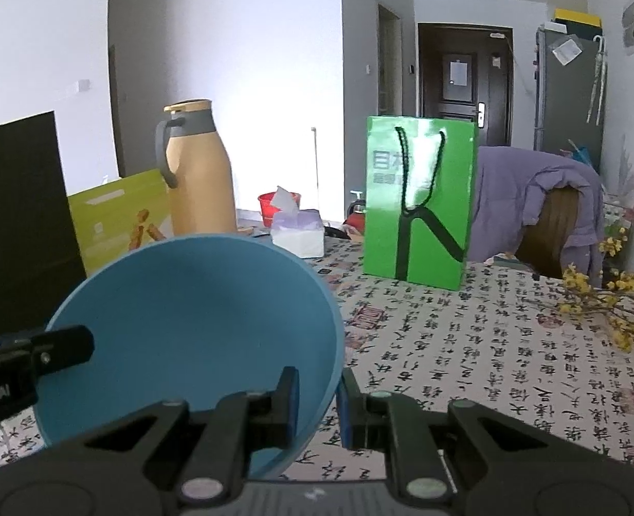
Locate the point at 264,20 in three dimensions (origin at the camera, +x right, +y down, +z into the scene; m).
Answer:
(-0.453, -2.086, 2.875)

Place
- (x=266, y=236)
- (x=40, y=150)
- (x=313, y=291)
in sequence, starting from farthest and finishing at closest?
(x=266, y=236)
(x=40, y=150)
(x=313, y=291)

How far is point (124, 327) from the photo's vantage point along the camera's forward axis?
0.195m

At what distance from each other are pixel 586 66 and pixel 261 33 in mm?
2753

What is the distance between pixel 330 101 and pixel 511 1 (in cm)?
319.5

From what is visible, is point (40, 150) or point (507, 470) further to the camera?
point (40, 150)

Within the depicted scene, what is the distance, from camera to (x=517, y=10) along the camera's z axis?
11.892 ft

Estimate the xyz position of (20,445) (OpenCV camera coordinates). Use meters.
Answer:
(-0.352, 0.212, 0.308)

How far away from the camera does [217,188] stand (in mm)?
737

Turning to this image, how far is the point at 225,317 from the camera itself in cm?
21.8

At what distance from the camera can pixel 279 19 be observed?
9.245 feet

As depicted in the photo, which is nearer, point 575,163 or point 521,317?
point 521,317

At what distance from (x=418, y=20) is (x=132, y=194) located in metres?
5.107

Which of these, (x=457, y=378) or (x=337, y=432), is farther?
(x=457, y=378)

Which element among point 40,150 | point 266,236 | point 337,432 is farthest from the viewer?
point 266,236

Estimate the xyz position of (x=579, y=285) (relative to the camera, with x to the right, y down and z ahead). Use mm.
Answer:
(433, 37, 522)

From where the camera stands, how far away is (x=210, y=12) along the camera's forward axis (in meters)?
3.063

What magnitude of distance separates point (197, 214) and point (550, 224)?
1076 mm

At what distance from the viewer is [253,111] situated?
3.288m

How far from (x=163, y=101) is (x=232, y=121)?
102.9 centimetres

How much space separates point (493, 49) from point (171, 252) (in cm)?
526.5

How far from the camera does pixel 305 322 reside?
0.192 meters

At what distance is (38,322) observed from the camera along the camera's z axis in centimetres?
42.5
